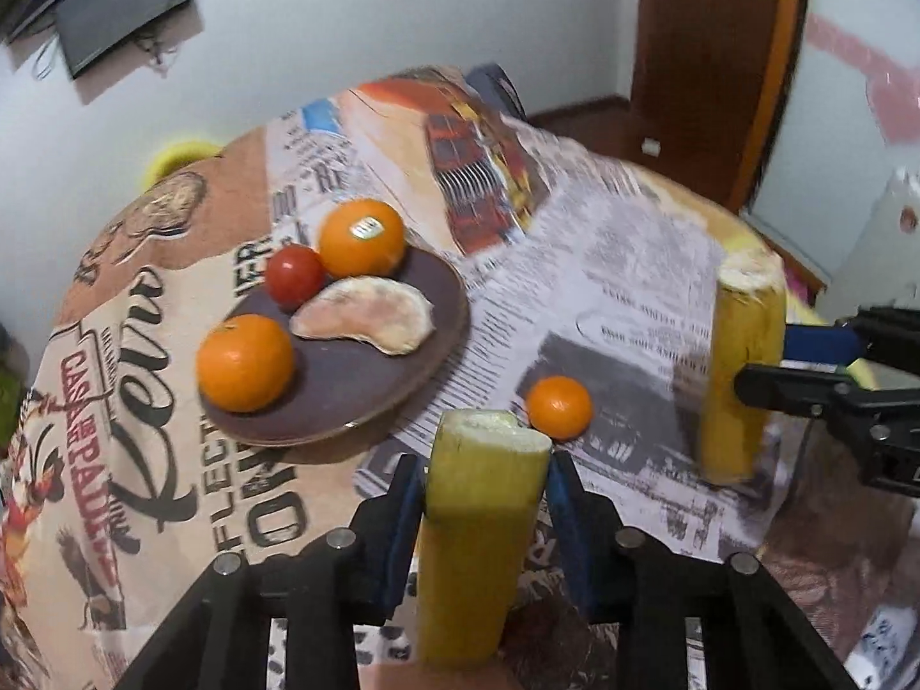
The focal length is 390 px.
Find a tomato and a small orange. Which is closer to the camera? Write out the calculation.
Tomato: pixel (295, 275), depth ≈ 25.4 cm
Small orange: pixel (560, 407), depth ≈ 19.4 cm
Compare the depths: 19.4 < 25.4
Closer to the camera: small orange
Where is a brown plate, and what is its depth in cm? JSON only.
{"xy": [372, 374], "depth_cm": 22.5}
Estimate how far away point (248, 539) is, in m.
0.175
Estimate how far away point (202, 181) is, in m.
0.375
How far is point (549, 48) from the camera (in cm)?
132.0
